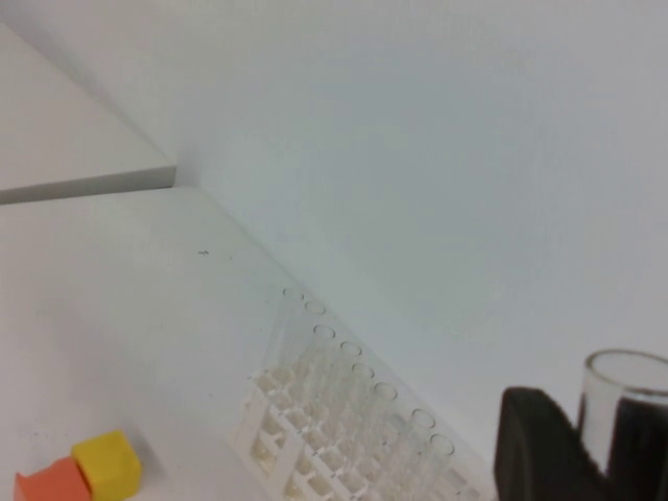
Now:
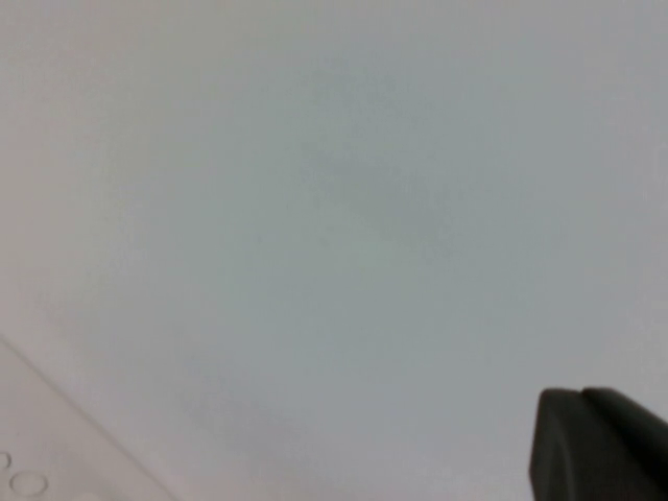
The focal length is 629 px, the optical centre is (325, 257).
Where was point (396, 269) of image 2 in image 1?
[569, 195]
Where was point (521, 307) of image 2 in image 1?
out of view
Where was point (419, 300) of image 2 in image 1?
[587, 219]
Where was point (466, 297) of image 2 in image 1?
[626, 217]
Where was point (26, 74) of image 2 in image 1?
[298, 54]
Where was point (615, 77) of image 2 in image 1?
out of view
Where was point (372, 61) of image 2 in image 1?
[558, 33]
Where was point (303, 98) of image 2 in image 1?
[502, 64]
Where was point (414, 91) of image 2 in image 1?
[591, 55]
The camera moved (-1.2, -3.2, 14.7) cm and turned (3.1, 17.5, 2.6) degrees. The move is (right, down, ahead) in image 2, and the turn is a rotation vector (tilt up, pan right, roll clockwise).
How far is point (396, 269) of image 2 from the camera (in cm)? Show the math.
Match in image 1: (569, 195)
Lens distortion: small
Corrected for the turn = (569, 195) rotated by (-3.1, -17.5, -2.6) degrees = (363, 226)
Disparity in y = 226 − 269 = -43 px
Pixels from centre = 226 − 257 = -31 px
Depth = (focal length × move down − pixels from centre × move ahead) / disparity = (629 × (-3.2) − (-31) × 14.7) / (-43) = (-2012.8 − (-455.7)) / (-43) = -1557.1 / (-43) = 36.2 cm
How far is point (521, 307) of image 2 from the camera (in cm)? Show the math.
Match in image 1: out of view, so can't triangulate
Depth ≈ 34.4 cm
